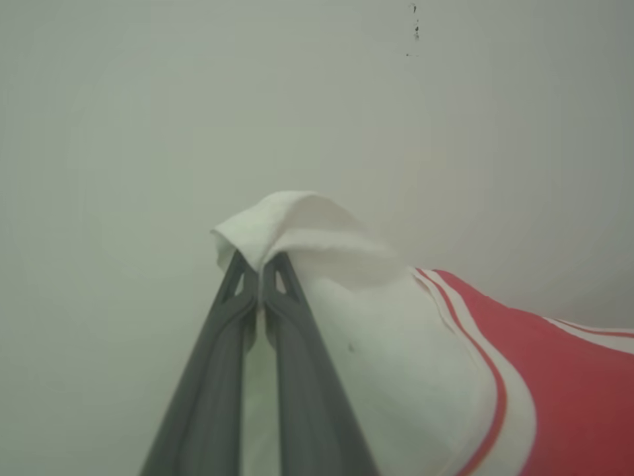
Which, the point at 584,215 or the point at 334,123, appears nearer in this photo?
the point at 334,123

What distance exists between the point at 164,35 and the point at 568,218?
39.0 cm

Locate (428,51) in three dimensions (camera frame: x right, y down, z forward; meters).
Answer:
(0.092, -0.156, 0.274)

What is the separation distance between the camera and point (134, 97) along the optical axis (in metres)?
0.248

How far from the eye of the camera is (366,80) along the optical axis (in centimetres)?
27.2

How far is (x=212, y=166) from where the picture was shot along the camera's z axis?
0.875ft

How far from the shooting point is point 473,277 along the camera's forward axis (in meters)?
0.314

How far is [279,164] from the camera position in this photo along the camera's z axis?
0.899ft

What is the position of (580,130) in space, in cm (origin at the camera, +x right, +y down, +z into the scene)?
(23.4, -9.6, 30.6)

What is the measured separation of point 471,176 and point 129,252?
12.18 inches

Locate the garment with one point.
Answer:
[581, 396]

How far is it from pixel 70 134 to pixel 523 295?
431 mm

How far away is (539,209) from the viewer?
0.314 meters

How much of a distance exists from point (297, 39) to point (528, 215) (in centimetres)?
25.6

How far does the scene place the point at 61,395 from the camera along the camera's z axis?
29.7cm

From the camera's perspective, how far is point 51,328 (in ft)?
0.894

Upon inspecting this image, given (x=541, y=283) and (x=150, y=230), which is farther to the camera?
(x=541, y=283)
